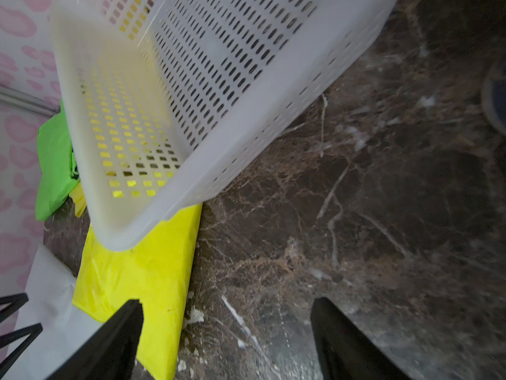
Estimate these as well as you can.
> Before grasping the basket at (187, 79), what lateral and vertical alignment move is needed?
Left by 49 mm; up by 84 mm
> What's the camera's distance to the basket at (187, 79)?
Roughly 273 mm
